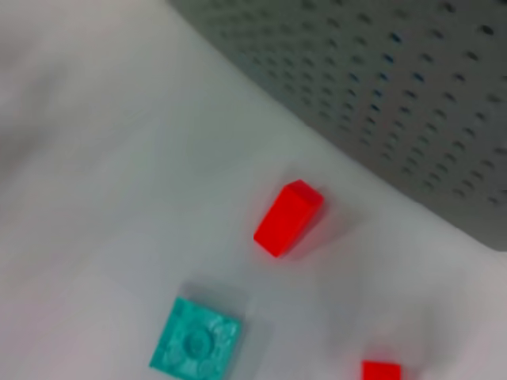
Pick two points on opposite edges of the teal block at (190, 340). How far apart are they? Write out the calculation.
True size ≈ 3.4 cm
Endpoints: (163, 330), (233, 358)
Size in the image = √((233 - 163)² + (358 - 330)²) = 75 px
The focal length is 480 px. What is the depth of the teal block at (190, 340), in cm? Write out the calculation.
Distance = focal length · true size / size in the image = 480 · 3.4 / 75 = 21.8 cm
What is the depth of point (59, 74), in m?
0.27
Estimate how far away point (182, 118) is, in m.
0.26
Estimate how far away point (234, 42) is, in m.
0.20
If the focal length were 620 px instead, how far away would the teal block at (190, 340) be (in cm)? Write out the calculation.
Distance = focal length · true size / size in the image = 620 · 3.4 / 75 = 28.1 cm
